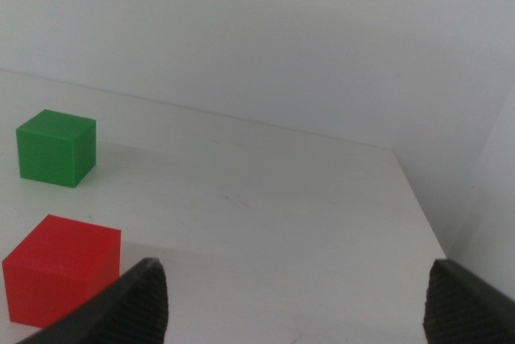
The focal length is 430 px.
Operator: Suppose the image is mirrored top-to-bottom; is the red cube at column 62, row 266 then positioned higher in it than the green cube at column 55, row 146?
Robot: Yes
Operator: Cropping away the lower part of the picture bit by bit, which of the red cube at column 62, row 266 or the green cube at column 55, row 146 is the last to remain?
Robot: The green cube
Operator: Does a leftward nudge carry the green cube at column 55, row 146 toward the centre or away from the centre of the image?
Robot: Away from the centre
